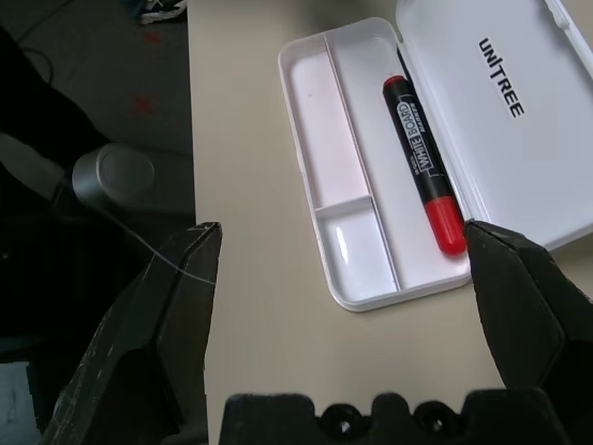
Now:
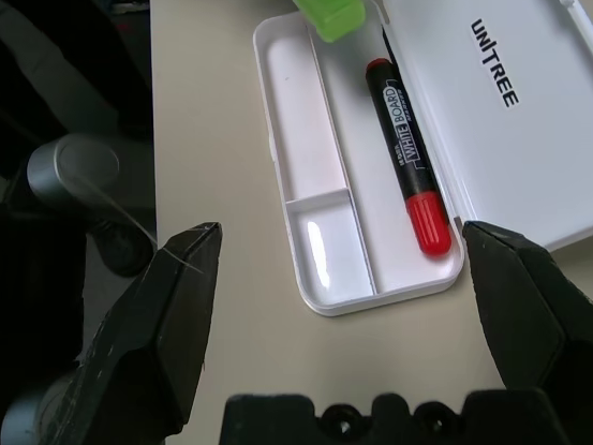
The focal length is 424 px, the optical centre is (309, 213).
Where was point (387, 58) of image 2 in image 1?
[402, 75]
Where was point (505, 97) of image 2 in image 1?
[512, 108]
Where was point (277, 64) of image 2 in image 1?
[300, 83]
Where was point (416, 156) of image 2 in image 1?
[430, 164]
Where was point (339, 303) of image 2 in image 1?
[366, 300]
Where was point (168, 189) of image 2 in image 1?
[206, 200]
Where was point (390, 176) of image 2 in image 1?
[409, 183]
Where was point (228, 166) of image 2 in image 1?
[260, 178]
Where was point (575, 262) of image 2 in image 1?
[582, 257]
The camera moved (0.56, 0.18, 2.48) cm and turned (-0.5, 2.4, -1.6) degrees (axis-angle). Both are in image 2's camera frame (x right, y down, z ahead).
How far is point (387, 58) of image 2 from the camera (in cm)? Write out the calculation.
In image 1: (402, 75)
Lens distortion: small
Without the rotation = (402, 75) rotated by (0.5, -2.4, 1.6) degrees = (388, 74)
Disparity in y = 74 - 58 = 16 px
Pixels from centre = 74 - 213 = -139 px
Depth = (focal length * move down - pixels from centre * move ahead) / disparity = (424 * 0.18 - (-139) * 2.48) / 16 = (76.32 - (-344.72)) / 16 = 421.04 / 16 = 26.3 cm
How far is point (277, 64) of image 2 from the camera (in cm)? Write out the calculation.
In image 1: (300, 83)
Lens distortion: small
Without the rotation = (300, 83) rotated by (0.5, -2.4, 1.6) degrees = (286, 78)
Disparity in y = 78 - 64 = 14 px
Pixels from centre = 78 - 213 = -135 px
Depth = (focal length * move down - pixels from centre * move ahead) / disparity = (424 * 0.18 - (-135) * 2.48) / 14 = (76.32 - (-334.8)) / 14 = 411.12 / 14 = 29.4 cm
